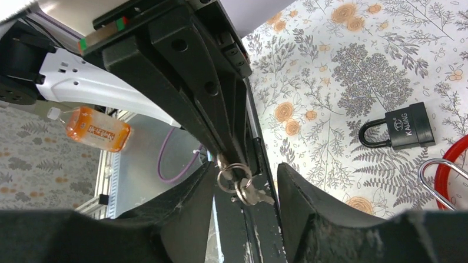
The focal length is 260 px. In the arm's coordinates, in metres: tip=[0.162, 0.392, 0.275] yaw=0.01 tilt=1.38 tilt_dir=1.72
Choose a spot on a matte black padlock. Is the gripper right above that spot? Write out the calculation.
Matte black padlock: at (407, 126)
Going straight down, the gripper lands at: (356, 220)
Gap right in the image ≈ 0.090 m
Gap up in the image ≈ 0.107 m
Image right, in the arm's axes = (cos(yaw), sin(yaw)) = (cos(0.01), sin(0.01)) = (1.000, 0.010)
Image up, in the arm's axes = (-sin(yaw), cos(yaw)) = (-0.010, 1.000)
Move = gap right × image right + gap up × image up = 0.090 × (1.000, 0.010) + 0.107 × (-0.010, 1.000) = (0.089, 0.108) m
Goal = tip + move = (0.162, 0.392) + (0.089, 0.108) = (0.251, 0.500) m
Length of the move = √(0.089² + 0.108²) = 0.140 m
Lined up (within 0.02 m)? 0.140 ≥ 0.02, so no
